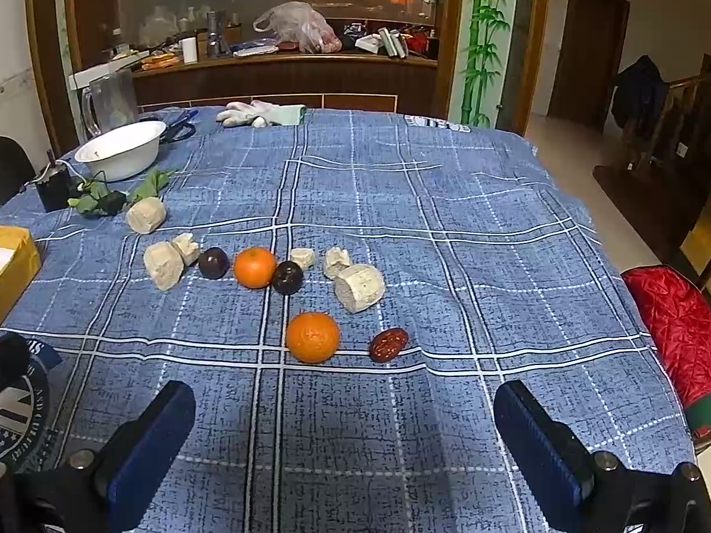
Input: If the white bowl located at (136, 156) is the target, which direction of camera turn would worsen the aim, right or left?
Output: right
Input: Which vertical line of a 3x3 composition grid lies closer to the white bowl located at (136, 156): left or right?
Output: left
